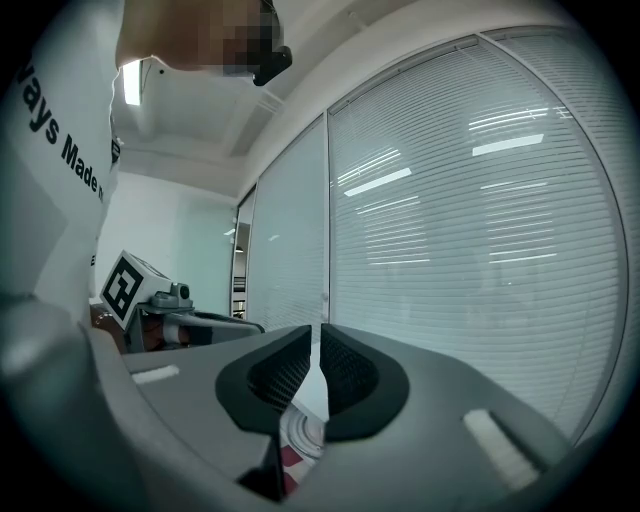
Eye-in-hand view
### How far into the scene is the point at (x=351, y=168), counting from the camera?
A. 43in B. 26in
B. 26in

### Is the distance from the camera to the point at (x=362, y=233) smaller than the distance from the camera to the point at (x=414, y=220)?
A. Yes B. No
B. No

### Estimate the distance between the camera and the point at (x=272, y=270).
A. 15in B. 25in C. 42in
C. 42in

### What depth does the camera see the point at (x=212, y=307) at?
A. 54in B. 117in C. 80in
C. 80in

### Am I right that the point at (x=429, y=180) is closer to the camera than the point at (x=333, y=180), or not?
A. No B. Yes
B. Yes

